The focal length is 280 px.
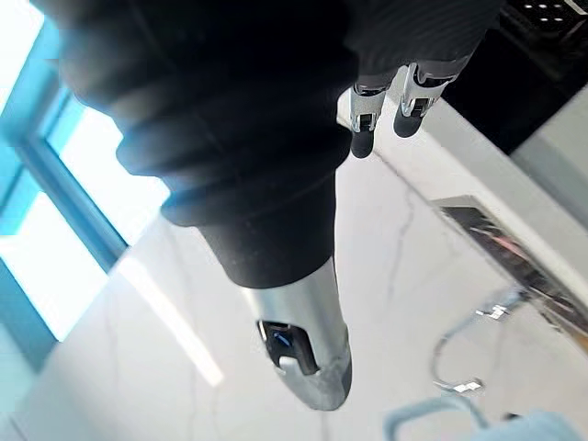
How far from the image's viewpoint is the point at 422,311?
54.1 cm

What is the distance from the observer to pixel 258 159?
4.7cm

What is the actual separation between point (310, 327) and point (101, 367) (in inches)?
36.12

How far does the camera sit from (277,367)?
0.075 metres

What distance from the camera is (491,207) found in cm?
37.7

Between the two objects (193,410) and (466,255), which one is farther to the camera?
(193,410)

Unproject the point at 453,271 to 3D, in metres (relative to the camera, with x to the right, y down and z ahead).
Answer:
(0.306, 0.073, 0.515)

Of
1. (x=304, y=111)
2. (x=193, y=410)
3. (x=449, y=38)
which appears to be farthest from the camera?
(x=193, y=410)

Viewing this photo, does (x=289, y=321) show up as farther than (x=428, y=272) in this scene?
No

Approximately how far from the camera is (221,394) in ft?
2.152

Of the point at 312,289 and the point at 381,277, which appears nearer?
the point at 312,289

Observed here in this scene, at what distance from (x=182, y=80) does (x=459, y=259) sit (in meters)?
0.570

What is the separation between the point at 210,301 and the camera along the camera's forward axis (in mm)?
680

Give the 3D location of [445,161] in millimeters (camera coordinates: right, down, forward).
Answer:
(226, -101, 399)

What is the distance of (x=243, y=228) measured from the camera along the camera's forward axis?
0.054m

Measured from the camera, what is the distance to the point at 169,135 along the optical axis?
0.151ft

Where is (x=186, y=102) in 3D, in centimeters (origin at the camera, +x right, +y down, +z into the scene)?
(-1.5, -2.0, 4.2)

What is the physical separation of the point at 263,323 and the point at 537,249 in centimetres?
44.7

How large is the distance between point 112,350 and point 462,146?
0.905 metres

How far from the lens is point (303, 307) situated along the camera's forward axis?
66mm

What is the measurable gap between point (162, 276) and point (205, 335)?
190 mm

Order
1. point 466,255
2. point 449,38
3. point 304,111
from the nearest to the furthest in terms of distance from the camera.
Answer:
point 304,111, point 449,38, point 466,255

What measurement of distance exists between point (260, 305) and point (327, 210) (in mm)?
28
